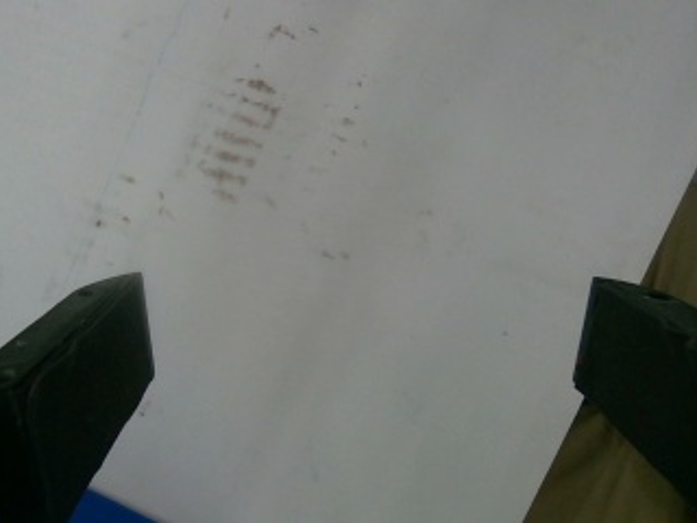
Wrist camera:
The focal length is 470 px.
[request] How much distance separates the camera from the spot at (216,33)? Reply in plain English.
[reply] It's roughly 27.1 cm from the lens.
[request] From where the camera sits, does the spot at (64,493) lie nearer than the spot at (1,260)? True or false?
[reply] True.
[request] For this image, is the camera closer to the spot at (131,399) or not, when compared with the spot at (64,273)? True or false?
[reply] True.
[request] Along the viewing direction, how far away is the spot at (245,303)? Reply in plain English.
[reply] About 27.0 cm from the camera.
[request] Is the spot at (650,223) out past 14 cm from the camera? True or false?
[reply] True.
